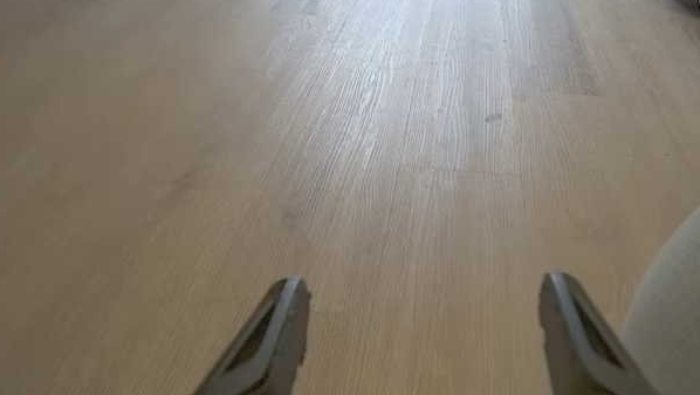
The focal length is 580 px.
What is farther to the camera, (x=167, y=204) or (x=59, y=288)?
(x=167, y=204)

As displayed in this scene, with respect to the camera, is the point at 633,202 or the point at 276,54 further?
the point at 276,54

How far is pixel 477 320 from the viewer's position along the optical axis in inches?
24.25

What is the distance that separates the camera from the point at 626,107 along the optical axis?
0.995m

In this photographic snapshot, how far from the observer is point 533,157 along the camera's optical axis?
0.869 metres

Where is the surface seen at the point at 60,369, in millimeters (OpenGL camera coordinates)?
(-279, -167, -592)

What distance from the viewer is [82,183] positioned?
84.6 cm

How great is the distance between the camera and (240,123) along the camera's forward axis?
97.1cm

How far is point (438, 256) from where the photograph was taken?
69.9 cm

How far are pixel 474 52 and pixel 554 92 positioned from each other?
0.724 ft

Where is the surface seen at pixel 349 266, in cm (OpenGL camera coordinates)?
(0.1, -8.3, -69.2)

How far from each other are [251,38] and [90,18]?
39.0cm

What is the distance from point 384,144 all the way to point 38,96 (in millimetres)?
613

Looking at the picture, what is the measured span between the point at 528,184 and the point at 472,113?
219 millimetres

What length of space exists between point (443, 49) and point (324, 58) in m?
0.250

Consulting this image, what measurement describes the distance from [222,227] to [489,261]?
0.339m

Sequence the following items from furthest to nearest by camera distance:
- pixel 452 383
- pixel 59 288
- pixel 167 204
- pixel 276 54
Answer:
pixel 276 54 → pixel 167 204 → pixel 59 288 → pixel 452 383

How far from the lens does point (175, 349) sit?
1.986 ft

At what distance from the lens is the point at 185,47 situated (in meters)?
1.222

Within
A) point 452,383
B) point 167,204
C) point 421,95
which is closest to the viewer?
point 452,383

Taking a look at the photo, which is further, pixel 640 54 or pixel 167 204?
pixel 640 54

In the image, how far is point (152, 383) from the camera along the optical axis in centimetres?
57.4

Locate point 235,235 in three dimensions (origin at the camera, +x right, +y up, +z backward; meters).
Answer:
(-0.141, -0.048, -0.747)
